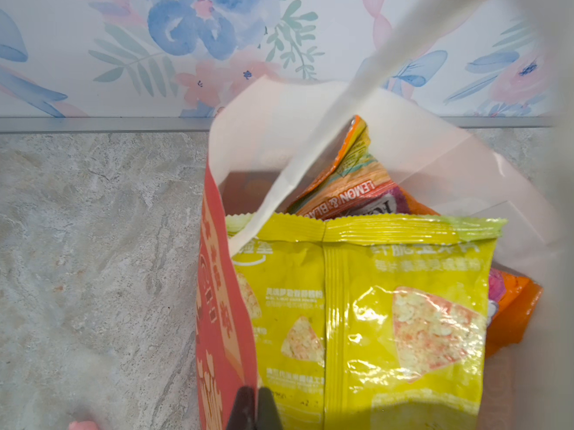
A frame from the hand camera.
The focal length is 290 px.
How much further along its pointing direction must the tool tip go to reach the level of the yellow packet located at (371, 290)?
4.4 cm
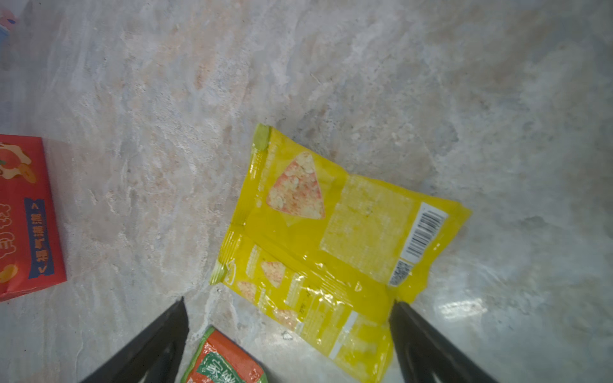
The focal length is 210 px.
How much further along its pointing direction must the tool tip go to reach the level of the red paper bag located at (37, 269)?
14.8 cm
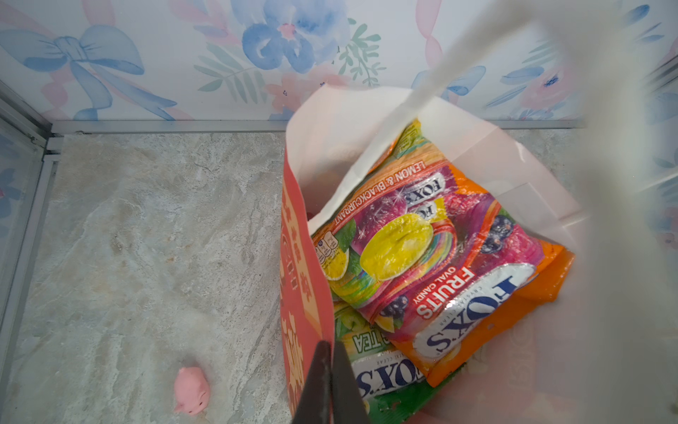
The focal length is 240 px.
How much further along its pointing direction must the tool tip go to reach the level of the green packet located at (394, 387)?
3.7 cm
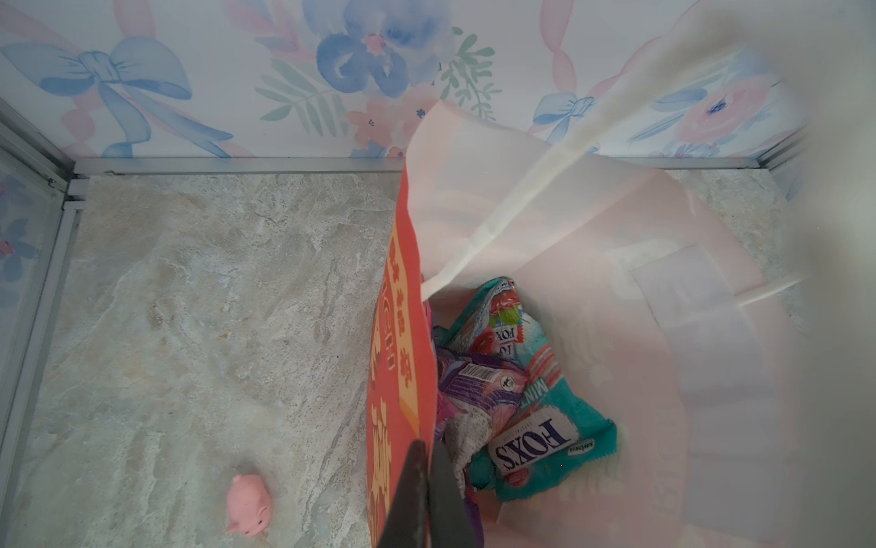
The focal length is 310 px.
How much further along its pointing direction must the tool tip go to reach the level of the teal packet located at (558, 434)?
8.8 cm
